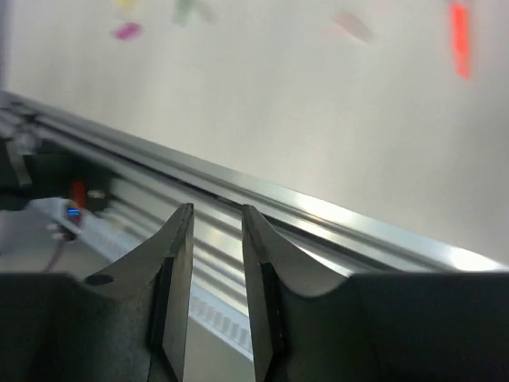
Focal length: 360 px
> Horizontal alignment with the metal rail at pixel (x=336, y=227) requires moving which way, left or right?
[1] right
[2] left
1
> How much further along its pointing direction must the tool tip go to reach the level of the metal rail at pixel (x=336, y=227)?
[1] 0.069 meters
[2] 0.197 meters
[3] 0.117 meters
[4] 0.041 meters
1
